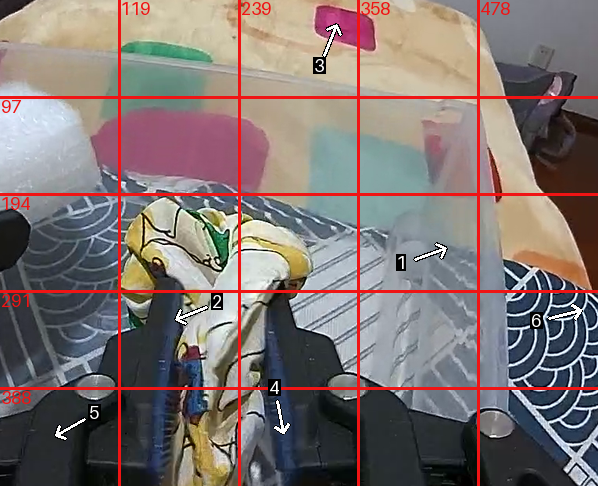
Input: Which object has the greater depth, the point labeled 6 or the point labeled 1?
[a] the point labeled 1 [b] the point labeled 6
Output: b
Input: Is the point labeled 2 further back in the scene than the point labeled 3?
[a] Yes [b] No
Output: b
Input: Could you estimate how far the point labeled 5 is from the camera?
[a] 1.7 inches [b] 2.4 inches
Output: b
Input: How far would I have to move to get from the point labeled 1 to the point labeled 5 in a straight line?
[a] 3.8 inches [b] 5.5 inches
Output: b
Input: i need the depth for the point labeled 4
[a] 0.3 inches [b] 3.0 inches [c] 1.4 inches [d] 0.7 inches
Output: b
